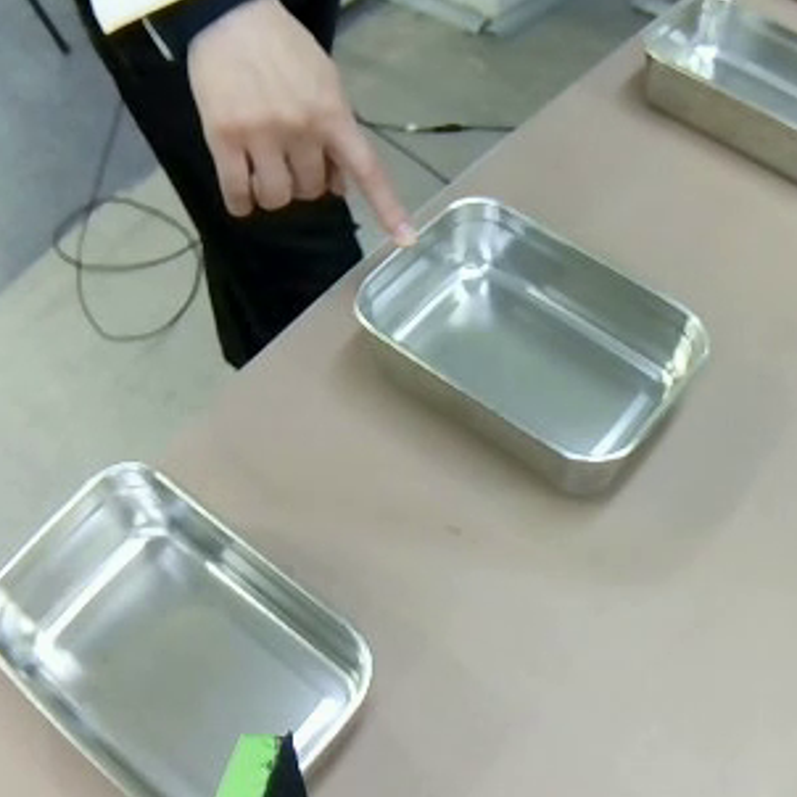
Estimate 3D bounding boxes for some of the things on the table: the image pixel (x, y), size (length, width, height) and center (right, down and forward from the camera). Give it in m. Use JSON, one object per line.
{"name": "rectangular metal tray", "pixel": [563, 360], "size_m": [0.185, 0.139, 0.050], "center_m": [0.072, -0.031, 0.558]}

